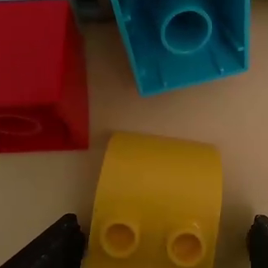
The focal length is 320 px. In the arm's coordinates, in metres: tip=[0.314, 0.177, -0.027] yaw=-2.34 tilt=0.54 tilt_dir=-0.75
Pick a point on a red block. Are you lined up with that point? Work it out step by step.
Red block: at (8, 73)
Going straight down, the gripper lands at: (164, 232)
Gap right in the image ~ -0.032 m
Gap up in the image ~ 0.042 m
Image right, in the arm's axes = (cos(yaw), sin(yaw)) = (cos(-2.34), sin(-2.34)) = (-0.696, -0.718)
Image up, in the arm's axes = (-sin(yaw), cos(yaw)) = (0.718, -0.696)
Move = gap right * image right + gap up * image up = -0.032 * (-0.696, -0.718) + 0.042 * (0.718, -0.696) = (0.052, -0.006) m
Goal = tip + move = (0.314, 0.177) + (0.052, -0.006) = (0.366, 0.171) m
Length of the move = sqrt(0.052**2 + (-0.006)**2) = 0.052 m
Lined up (within 0.02 m)? 0.052 >= 0.02, so no
